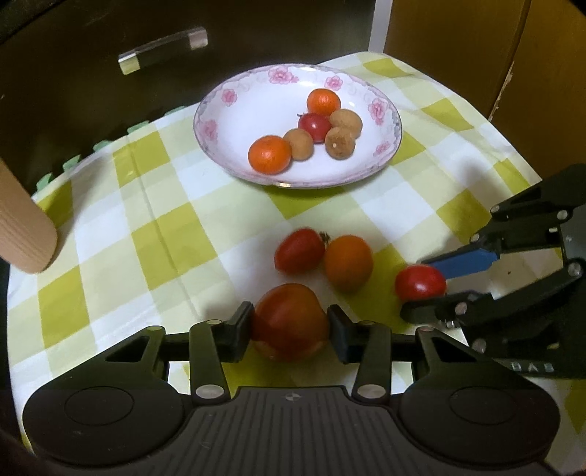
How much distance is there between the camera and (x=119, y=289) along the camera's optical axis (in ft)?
0.553

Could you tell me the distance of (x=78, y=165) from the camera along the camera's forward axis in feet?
0.735

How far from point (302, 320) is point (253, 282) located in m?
0.061

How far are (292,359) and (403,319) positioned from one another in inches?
3.02

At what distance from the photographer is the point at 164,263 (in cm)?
18.1

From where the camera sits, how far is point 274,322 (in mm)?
127

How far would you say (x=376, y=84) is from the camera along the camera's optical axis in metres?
0.285

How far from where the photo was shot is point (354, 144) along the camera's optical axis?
210 mm

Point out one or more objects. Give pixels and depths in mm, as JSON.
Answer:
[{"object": "large red-orange tomato", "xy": [289, 318], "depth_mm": 126}, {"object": "flowered plate", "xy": [234, 121], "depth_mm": 238}, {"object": "oval red tomato", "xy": [299, 251], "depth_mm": 168}]

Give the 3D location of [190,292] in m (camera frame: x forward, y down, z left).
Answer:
(0.172, 0.030, 0.068)

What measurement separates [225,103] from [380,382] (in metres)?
0.264

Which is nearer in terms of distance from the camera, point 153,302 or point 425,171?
point 153,302

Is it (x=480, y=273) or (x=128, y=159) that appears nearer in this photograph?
(x=480, y=273)

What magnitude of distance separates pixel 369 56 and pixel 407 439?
1.391 ft

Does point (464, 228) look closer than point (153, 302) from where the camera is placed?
No

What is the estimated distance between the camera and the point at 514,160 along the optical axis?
0.799 ft

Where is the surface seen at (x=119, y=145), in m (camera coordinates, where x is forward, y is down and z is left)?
(0.236, -0.110, 0.186)

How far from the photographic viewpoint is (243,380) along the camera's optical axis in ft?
0.481
